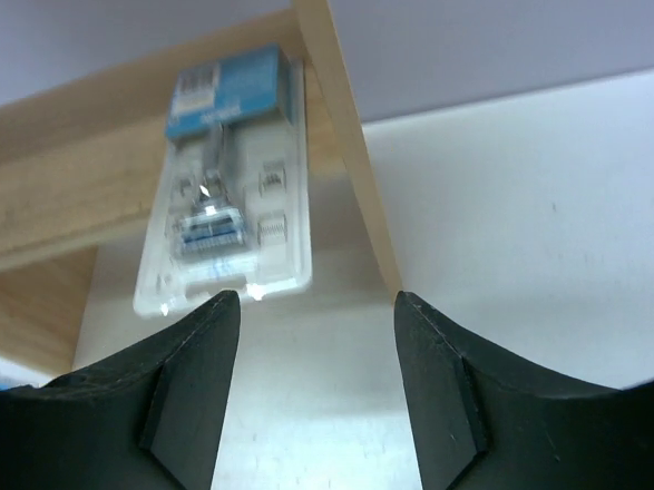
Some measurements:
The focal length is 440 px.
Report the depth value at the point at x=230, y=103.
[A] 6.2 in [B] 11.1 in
B

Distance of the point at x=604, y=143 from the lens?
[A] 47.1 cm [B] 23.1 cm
A

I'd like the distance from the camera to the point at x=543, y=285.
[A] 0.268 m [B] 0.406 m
B

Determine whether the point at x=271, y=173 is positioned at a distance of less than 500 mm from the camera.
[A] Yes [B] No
A

